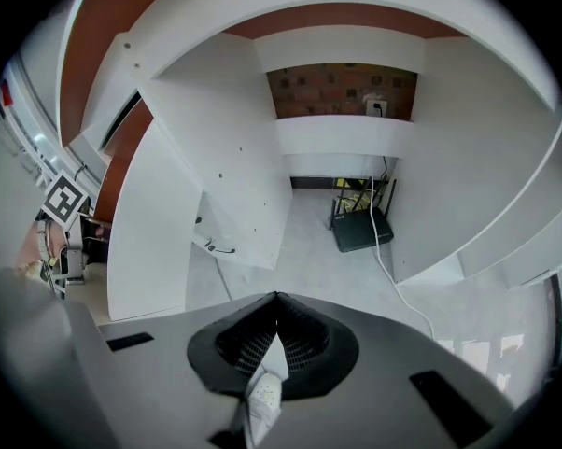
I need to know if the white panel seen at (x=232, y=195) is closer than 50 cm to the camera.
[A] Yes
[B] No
[A]
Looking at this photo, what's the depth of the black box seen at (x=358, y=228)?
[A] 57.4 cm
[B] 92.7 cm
[A]
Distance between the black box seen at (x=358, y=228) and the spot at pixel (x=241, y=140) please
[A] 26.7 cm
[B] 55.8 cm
[B]
